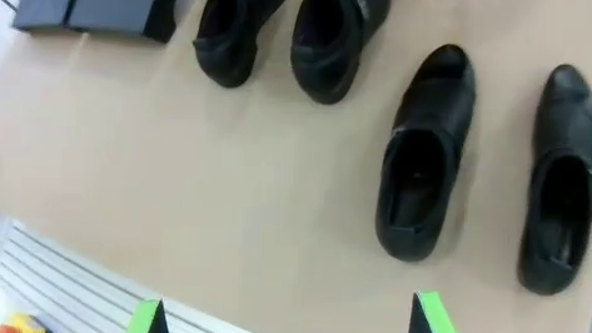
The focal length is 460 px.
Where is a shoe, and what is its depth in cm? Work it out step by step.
Pixel: (341, 13)
Opposite edges: (303, 2), (371, 37)
Size in the image = √((371 - 303)² + (37 - 2)²) = 76 px
Physical size ≈ 9.8 cm
Distance = focal length × physical size / size in the image = 460 × 9.8 / 76 = 59.3 cm
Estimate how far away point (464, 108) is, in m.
0.477
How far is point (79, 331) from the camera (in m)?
0.772
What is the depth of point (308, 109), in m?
0.600
